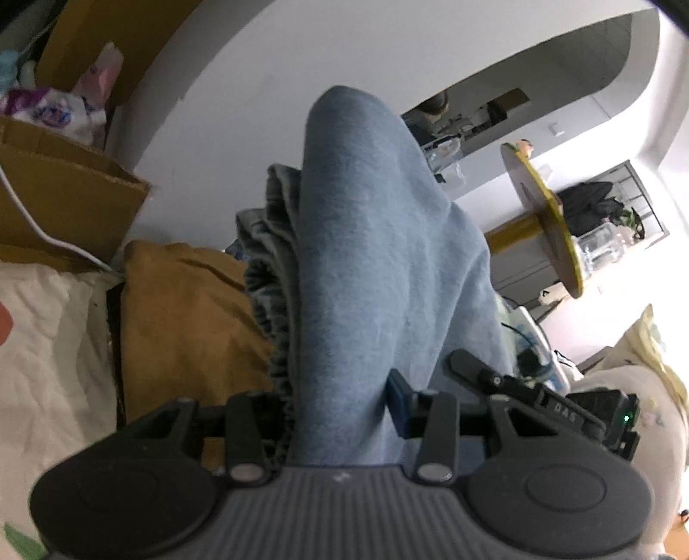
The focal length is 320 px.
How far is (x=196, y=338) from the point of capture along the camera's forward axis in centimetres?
37.7

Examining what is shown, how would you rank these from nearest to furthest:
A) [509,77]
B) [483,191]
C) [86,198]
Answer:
[86,198]
[483,191]
[509,77]

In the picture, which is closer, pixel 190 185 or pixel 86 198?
pixel 86 198

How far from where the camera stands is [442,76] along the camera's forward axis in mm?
318

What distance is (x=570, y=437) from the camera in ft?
0.216

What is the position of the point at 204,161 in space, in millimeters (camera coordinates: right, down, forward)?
(-176, -188, 352)

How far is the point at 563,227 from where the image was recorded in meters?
0.620

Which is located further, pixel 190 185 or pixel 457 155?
pixel 457 155

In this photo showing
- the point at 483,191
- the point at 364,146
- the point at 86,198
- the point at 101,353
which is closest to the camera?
the point at 364,146

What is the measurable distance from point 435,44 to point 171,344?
0.477 m

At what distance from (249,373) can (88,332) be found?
0.816 ft

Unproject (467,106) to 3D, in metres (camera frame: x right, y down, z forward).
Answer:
(1.317, -2.141, 2.714)

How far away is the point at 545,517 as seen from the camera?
4.3 cm

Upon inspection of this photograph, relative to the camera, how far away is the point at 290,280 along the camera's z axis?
0.120m

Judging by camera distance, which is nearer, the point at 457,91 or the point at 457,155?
the point at 457,155

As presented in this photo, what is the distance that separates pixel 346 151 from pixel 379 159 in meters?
0.018

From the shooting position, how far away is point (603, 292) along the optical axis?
1.850 metres

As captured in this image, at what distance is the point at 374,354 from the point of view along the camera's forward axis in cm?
11.9

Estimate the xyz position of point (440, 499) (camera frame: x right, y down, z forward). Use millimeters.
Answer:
(20, 38, 54)

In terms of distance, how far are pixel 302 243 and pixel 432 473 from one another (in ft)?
0.284

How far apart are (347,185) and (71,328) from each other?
434 mm

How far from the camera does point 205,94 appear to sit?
26.1 cm

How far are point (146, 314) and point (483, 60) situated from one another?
1.749 ft
